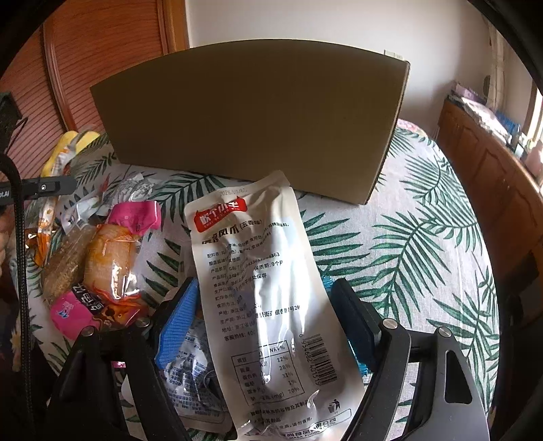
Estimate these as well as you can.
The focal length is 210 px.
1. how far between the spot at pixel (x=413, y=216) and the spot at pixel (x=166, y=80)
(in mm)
Somewhere around 244 mm.
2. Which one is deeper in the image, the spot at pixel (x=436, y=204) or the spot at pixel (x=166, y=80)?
That would be the spot at pixel (x=436, y=204).
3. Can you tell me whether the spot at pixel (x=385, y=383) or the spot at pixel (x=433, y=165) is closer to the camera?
The spot at pixel (x=385, y=383) is in front.
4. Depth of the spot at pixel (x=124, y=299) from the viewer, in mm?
101 mm.
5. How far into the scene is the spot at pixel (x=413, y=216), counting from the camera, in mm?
Around 160 mm.
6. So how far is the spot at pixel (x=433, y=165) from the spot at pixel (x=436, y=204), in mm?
About 98 mm, straight-line.
